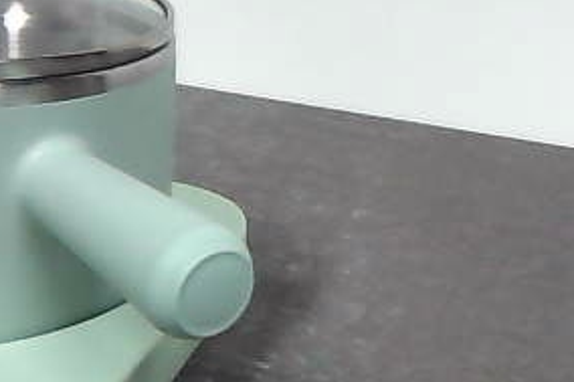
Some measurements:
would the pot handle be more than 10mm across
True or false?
true
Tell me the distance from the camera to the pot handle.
241mm
